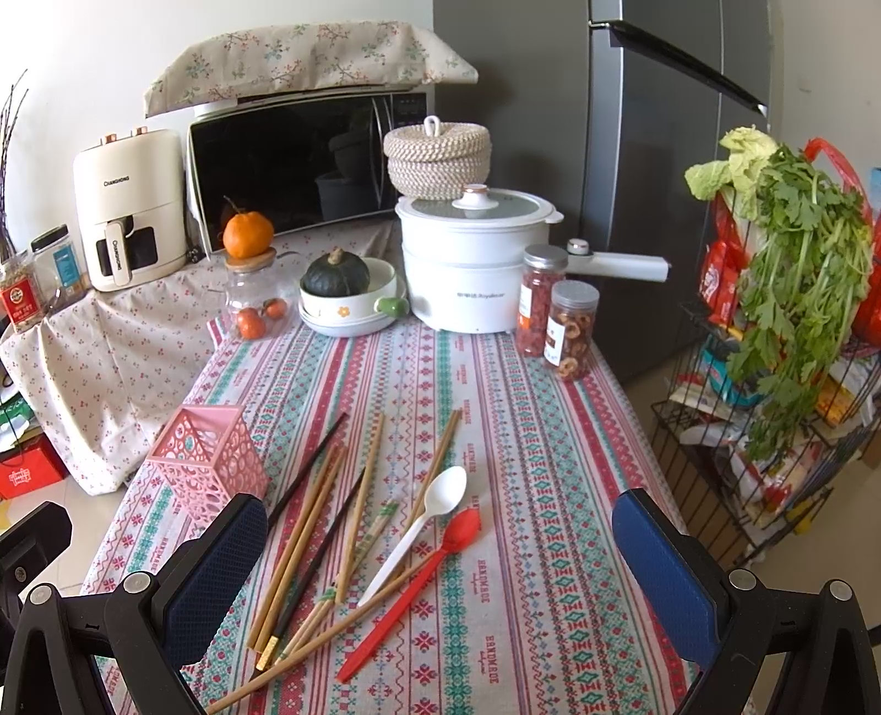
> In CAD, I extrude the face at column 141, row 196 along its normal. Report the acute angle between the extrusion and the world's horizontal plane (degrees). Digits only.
2
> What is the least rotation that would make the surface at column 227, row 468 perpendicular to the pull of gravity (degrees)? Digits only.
86
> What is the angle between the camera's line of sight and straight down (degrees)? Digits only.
56
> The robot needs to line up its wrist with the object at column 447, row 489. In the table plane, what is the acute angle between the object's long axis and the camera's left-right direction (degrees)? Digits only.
53
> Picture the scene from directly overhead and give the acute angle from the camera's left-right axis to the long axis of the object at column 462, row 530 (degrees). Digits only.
57
